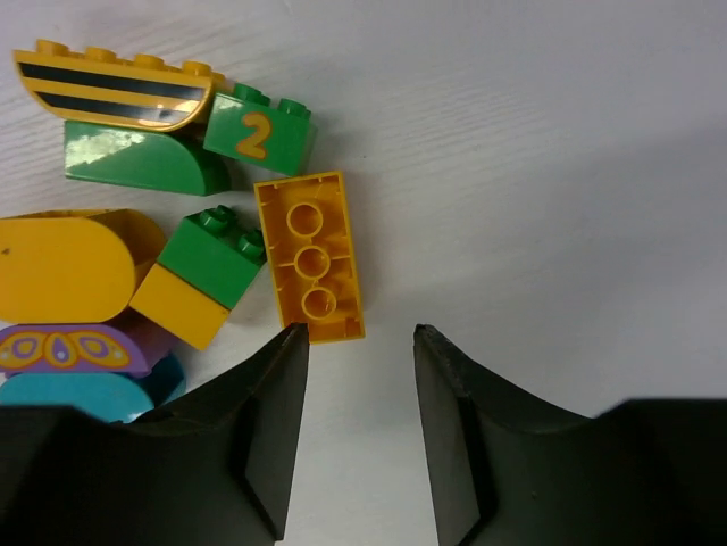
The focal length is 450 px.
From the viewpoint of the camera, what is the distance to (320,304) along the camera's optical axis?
17.1 centimetres

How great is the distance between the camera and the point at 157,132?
0.144m

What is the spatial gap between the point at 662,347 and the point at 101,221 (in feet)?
0.766

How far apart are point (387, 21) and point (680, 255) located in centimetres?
15.3

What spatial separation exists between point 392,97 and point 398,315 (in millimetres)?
88

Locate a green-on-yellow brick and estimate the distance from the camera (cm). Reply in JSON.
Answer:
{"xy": [206, 278], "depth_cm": 15.6}

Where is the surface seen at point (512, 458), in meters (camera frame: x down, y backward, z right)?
(0.022, -0.052, 0.018)

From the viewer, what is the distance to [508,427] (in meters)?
0.062

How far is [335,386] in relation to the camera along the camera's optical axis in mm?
200

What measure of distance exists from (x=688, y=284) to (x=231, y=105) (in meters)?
0.197

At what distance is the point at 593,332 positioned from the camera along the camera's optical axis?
194mm

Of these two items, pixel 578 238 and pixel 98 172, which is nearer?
pixel 98 172

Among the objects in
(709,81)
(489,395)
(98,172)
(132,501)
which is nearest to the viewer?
(132,501)

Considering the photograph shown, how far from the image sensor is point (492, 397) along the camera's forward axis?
84 millimetres

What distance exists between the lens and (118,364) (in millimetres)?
164

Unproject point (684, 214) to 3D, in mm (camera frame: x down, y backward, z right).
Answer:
(-23, -181, 133)

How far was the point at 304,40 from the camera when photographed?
6.52 inches

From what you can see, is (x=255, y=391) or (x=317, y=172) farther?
(x=317, y=172)

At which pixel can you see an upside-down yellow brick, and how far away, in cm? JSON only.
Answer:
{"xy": [310, 256], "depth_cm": 16.7}
